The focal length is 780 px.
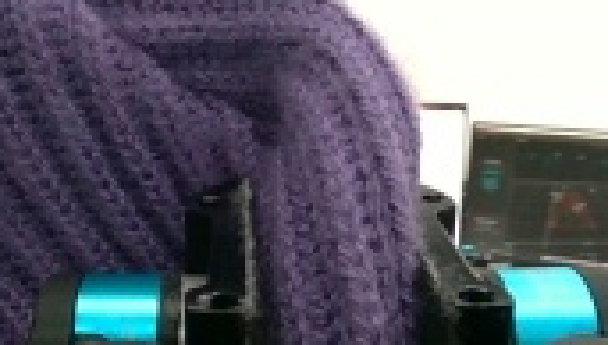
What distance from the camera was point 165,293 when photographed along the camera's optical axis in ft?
0.278

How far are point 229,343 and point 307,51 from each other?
0.036 m

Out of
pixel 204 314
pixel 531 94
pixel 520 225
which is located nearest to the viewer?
pixel 204 314

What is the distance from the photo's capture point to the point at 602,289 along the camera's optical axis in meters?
0.088

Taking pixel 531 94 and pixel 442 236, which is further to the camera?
pixel 531 94

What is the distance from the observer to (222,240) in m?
0.088

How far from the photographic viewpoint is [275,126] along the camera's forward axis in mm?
95

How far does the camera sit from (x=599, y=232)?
171.8 cm

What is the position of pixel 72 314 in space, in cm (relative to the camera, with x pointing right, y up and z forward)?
(-2.5, -1.6, 8.2)

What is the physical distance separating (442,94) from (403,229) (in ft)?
9.691

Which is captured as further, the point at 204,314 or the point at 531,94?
the point at 531,94

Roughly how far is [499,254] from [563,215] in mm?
160

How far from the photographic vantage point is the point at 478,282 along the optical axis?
3.26 inches

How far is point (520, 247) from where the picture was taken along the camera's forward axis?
1.768 m

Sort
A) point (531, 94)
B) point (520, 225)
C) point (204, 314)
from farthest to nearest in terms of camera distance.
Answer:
point (531, 94) → point (520, 225) → point (204, 314)

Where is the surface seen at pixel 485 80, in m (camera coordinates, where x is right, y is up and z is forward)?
(0.661, 0.337, 2.953)

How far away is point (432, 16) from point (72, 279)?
9.794ft

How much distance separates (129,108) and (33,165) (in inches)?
0.53

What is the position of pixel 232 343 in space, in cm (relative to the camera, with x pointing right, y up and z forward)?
(-0.7, -1.7, 7.8)

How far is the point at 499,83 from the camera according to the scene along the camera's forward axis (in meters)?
2.944

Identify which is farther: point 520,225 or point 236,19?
point 520,225

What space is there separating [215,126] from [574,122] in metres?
2.986

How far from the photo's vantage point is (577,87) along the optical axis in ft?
9.516
